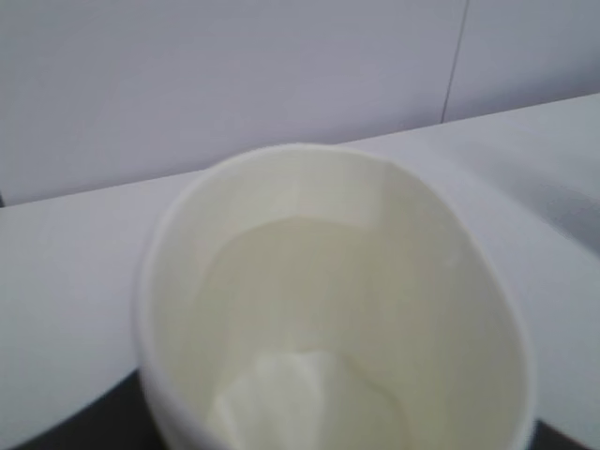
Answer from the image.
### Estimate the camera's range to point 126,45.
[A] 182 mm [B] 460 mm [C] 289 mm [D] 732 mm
[C] 289 mm

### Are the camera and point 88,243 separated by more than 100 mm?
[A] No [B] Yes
[B] Yes

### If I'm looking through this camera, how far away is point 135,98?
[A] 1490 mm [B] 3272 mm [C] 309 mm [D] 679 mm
[C] 309 mm

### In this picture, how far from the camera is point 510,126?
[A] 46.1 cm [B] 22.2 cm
[A] 46.1 cm

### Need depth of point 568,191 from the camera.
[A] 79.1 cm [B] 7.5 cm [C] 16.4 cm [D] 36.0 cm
[D] 36.0 cm

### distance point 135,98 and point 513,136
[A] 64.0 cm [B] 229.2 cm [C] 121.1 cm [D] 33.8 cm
[D] 33.8 cm

